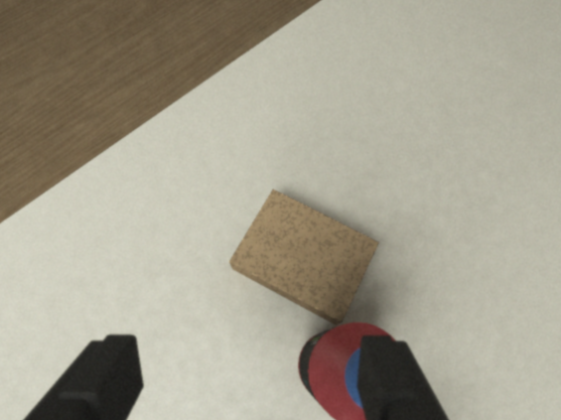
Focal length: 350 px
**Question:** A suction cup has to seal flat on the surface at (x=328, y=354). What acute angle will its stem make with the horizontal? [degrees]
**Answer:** Approx. 27 deg

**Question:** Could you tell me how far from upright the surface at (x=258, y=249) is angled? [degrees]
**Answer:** Approx. 90 deg

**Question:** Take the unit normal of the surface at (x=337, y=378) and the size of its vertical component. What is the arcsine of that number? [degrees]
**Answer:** Approx. 27 deg

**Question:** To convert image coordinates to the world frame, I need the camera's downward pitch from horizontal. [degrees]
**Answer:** Approx. 68 deg

